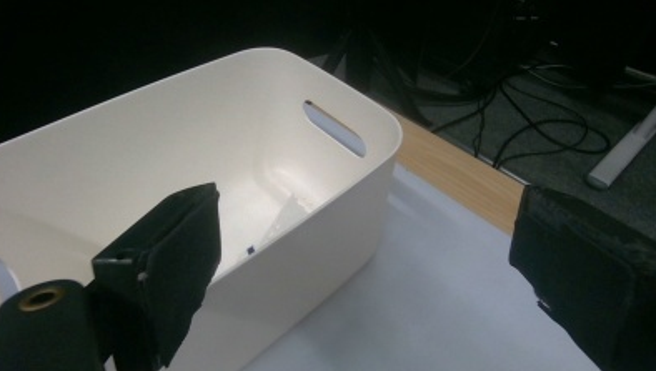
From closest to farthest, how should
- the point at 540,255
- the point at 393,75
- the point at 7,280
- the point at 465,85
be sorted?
the point at 540,255
the point at 7,280
the point at 393,75
the point at 465,85

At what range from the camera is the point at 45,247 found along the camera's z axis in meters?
0.28

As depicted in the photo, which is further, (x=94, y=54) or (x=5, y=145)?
(x=94, y=54)

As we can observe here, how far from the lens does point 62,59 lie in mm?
1010

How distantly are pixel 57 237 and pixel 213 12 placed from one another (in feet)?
3.69

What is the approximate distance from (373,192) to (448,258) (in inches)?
5.86

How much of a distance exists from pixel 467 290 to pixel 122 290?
1.040ft

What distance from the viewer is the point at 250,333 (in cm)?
24.3

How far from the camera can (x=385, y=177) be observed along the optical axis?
242 mm

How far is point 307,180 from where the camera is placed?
392 millimetres

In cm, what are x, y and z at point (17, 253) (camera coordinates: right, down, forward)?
(-21.5, 4.7, 25.0)

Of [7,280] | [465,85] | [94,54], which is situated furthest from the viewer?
[465,85]

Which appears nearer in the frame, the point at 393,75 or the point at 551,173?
the point at 551,173

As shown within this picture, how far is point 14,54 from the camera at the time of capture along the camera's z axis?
3.078 feet

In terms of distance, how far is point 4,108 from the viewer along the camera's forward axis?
0.99 m

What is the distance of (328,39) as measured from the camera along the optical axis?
1.58m

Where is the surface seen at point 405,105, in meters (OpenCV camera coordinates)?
(0.314, -0.324, 1.465)

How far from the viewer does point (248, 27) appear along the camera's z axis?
132.4 cm

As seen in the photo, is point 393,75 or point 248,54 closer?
point 248,54

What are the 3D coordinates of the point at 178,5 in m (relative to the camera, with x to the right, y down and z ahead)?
(-0.470, -0.568, 1.135)

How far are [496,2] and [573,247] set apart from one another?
4.543ft

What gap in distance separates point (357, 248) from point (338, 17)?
4.690 feet

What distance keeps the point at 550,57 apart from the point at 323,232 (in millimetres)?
2038
